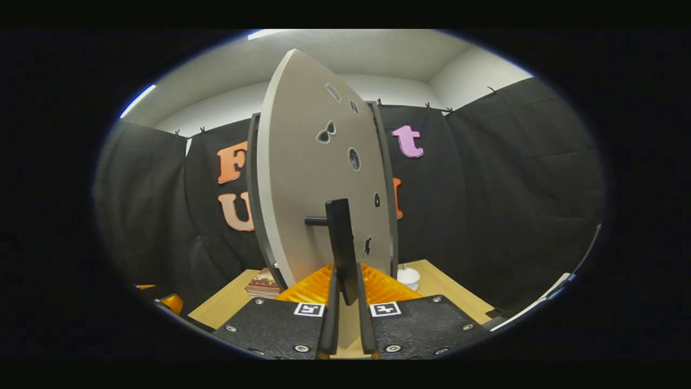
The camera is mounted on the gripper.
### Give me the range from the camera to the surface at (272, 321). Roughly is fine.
0.05 metres

